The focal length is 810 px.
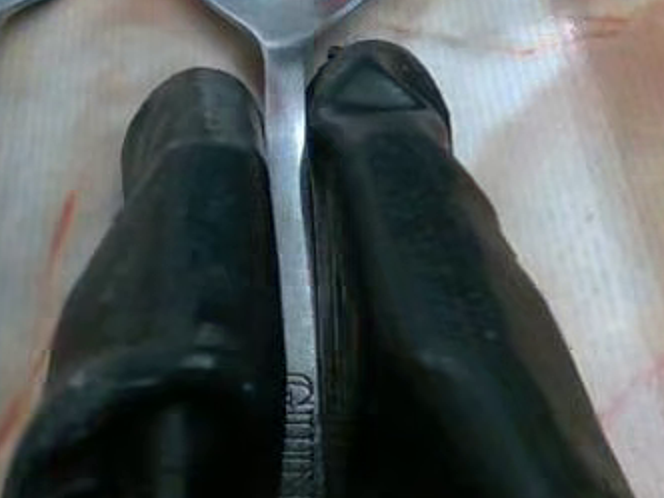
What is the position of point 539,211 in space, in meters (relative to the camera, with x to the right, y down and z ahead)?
(0.025, -0.005, 0.103)

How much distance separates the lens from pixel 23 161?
0.10 m

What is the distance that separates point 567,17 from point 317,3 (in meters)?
0.04

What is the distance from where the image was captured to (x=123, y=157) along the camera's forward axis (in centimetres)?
9.9

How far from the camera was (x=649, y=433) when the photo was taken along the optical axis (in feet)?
0.30

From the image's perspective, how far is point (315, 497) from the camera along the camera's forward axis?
84 millimetres

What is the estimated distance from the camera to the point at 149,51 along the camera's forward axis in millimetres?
110

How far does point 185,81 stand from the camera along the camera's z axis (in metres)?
0.10

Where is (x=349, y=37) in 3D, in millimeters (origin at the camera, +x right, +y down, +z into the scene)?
(2, -32, 119)

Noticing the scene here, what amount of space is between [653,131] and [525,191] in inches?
0.79

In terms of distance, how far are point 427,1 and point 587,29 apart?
0.075 ft

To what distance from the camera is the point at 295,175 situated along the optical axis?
106 mm

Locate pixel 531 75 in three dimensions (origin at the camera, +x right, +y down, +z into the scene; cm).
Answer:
(2.7, -2.4, 11.2)

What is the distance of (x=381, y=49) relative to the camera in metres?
0.11

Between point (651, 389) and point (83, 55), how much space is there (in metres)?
0.08

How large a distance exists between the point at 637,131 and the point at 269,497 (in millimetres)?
68

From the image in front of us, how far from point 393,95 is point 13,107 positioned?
5.1 centimetres

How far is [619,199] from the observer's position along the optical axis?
10.4 cm
